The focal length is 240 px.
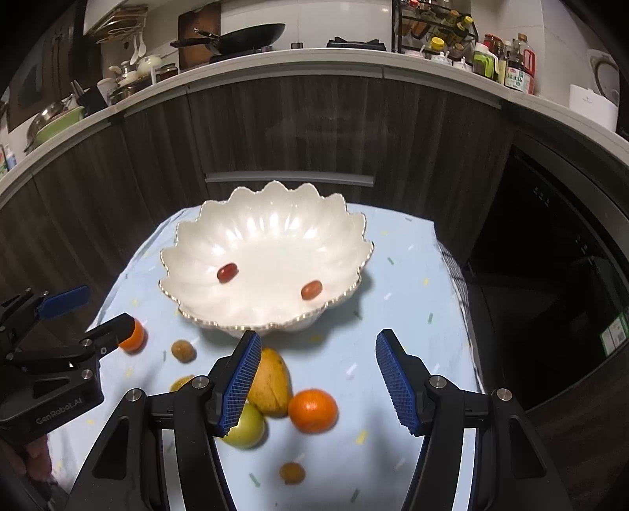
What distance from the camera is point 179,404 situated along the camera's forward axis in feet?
0.20

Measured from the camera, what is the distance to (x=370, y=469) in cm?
16.6

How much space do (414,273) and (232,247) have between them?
288mm

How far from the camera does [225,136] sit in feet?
2.10

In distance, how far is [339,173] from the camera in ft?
2.28

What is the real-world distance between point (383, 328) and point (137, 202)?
109.1cm

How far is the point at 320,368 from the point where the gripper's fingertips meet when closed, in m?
0.14

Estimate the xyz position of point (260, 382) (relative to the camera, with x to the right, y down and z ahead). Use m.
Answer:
(-0.055, 0.104, 0.207)

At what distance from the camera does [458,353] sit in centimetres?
24.1

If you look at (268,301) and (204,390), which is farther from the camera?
(268,301)

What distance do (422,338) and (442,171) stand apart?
57.8 centimetres

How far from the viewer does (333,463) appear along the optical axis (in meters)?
0.17

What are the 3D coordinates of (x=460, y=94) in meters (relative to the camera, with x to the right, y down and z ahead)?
(0.378, -0.473, 0.434)

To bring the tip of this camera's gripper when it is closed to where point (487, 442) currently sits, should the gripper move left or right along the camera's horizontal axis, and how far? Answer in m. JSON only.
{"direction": "right", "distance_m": 0.054}

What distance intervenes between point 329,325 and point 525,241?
610 mm

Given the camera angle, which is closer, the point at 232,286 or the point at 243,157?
the point at 232,286

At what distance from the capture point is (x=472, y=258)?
2.455 feet

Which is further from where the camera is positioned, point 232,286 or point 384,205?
point 384,205

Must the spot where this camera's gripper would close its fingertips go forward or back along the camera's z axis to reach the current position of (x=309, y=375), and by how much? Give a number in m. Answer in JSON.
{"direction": "forward", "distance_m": 0.113}

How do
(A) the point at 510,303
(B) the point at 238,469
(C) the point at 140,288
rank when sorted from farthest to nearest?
(A) the point at 510,303, (C) the point at 140,288, (B) the point at 238,469

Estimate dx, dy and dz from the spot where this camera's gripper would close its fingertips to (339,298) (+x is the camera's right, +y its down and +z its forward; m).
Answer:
(0.019, -0.010, 0.110)

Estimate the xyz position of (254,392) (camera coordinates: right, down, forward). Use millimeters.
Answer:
(-60, 113, 202)

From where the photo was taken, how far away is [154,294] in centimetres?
31.1

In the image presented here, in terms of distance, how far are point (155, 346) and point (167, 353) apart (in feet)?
0.08

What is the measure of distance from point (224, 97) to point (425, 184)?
0.67 m

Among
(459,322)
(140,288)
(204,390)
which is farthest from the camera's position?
(140,288)

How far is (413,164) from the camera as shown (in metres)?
0.62
